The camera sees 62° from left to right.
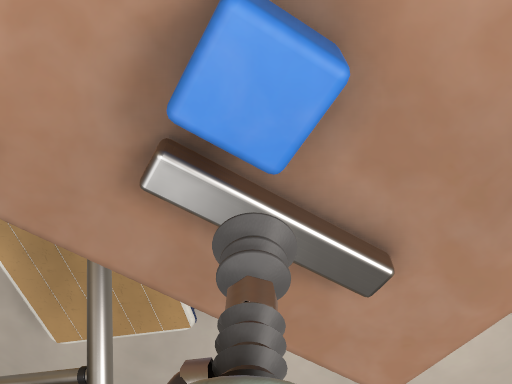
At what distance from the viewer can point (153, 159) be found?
0.273 meters

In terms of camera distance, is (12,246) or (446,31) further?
(12,246)

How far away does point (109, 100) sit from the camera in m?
0.277

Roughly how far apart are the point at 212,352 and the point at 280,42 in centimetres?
164.7

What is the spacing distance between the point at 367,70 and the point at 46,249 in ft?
3.932

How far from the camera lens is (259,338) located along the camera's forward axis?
9.0cm

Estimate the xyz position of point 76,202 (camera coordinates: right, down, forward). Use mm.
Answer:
(-137, 8, 322)

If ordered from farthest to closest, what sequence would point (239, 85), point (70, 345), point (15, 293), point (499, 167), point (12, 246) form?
point (70, 345), point (15, 293), point (12, 246), point (499, 167), point (239, 85)

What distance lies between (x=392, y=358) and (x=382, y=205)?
0.184 m

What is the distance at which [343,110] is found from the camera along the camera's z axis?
0.277 meters

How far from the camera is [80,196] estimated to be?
1.047 ft

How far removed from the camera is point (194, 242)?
34.0cm

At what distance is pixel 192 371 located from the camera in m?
0.088

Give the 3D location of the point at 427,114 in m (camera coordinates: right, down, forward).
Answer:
(0.112, -0.051, 0.276)

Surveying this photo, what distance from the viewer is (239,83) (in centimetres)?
21.6

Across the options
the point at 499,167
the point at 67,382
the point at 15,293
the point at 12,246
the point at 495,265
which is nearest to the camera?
the point at 499,167

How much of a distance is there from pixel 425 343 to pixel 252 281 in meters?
0.358

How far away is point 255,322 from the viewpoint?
9.1 centimetres

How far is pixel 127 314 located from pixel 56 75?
4.018ft

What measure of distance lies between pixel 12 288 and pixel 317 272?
60.39 inches

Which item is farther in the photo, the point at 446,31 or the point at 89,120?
the point at 89,120

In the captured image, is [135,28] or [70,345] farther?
[70,345]

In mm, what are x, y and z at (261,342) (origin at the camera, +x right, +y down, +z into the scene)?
(1, 32, 90)
